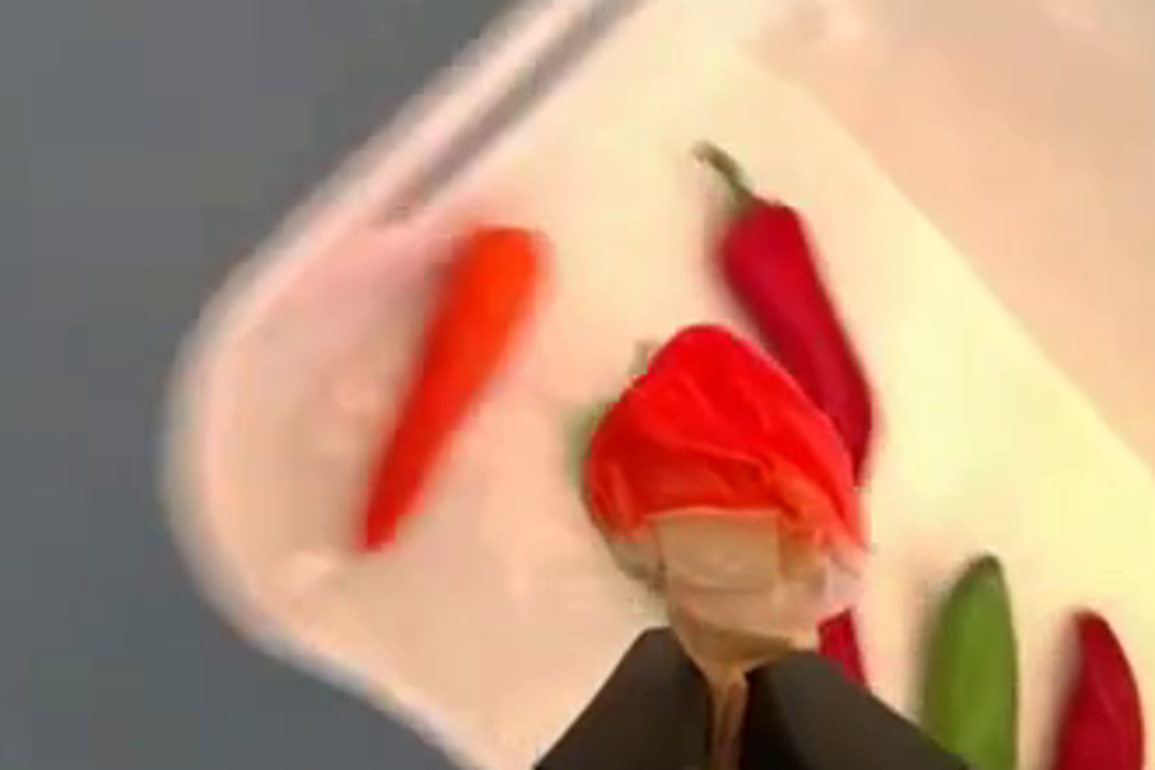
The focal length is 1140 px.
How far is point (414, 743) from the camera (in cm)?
19.3
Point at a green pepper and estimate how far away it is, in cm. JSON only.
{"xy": [967, 698], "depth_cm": 20.8}
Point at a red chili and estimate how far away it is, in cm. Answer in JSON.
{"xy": [1100, 722], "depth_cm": 21.8}
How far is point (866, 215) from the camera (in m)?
0.215
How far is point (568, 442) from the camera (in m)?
0.199
